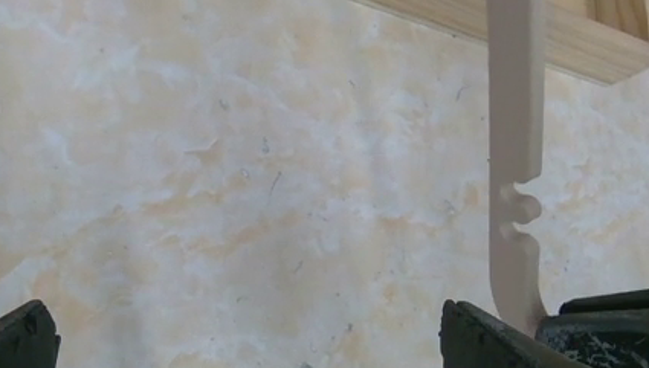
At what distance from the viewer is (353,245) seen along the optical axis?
451mm

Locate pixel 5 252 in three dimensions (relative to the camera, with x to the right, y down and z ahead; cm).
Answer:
(-17.0, 3.6, 33.1)

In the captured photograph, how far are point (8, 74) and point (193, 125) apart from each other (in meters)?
0.112

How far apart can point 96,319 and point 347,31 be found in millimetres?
278

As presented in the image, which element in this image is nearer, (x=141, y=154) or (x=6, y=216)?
(x=6, y=216)

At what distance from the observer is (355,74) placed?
0.491 meters

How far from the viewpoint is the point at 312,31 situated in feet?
1.578

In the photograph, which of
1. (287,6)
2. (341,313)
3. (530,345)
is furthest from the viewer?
(287,6)

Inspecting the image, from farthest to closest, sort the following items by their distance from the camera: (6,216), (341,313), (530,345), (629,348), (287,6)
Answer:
(287,6) > (341,313) > (6,216) > (629,348) > (530,345)

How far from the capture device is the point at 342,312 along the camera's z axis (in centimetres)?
43.3

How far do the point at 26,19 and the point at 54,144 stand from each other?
0.252 ft

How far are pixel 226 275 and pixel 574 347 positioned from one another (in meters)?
0.231

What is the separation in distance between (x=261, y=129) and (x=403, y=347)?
0.175 m

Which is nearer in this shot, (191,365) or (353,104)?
(191,365)

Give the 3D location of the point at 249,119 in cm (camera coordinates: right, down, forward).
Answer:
(-5.0, -4.2, 43.4)

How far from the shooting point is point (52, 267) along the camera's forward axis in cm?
34.2

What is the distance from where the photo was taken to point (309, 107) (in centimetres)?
46.1

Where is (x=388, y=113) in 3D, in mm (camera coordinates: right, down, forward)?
(45, -51, 498)

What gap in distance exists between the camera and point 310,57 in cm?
47.4

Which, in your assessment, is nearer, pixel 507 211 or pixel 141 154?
pixel 507 211

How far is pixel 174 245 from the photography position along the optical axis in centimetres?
38.3

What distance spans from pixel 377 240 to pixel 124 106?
0.632ft

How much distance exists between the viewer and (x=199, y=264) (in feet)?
1.273
